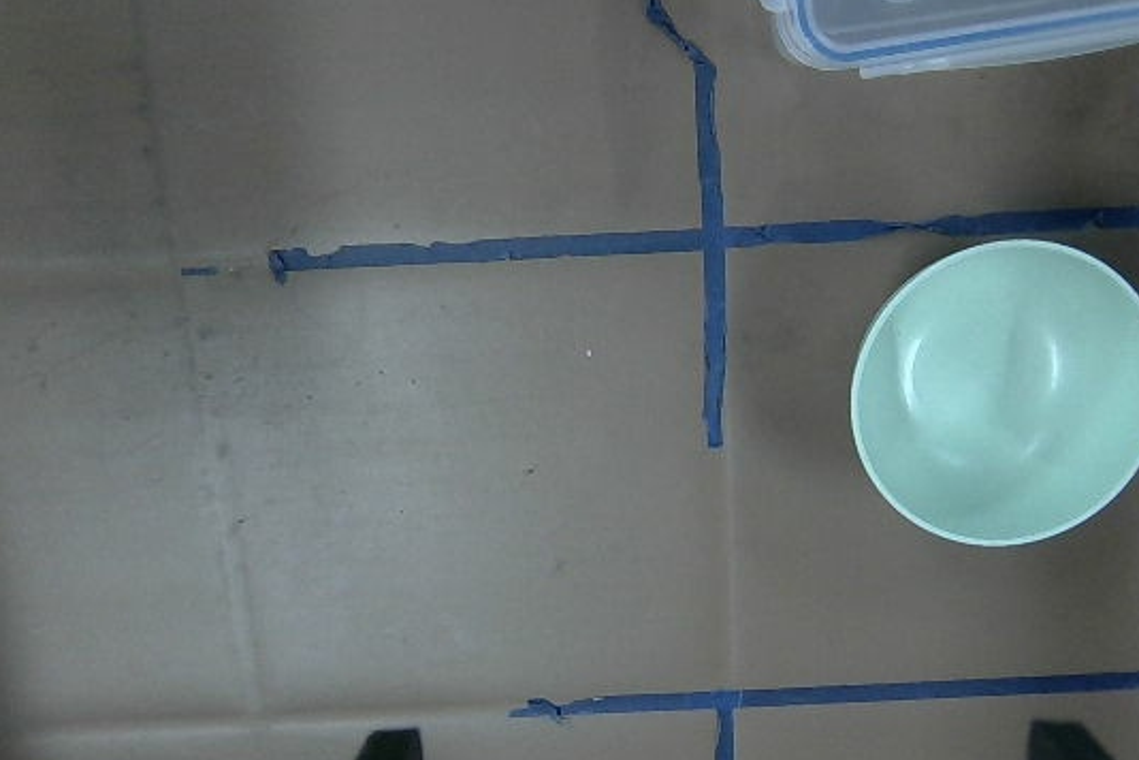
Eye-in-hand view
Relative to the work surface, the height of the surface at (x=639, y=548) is 0 mm.
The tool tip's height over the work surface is 317 mm.
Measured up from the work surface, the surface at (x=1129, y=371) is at 42 mm.
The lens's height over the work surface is 460 mm.
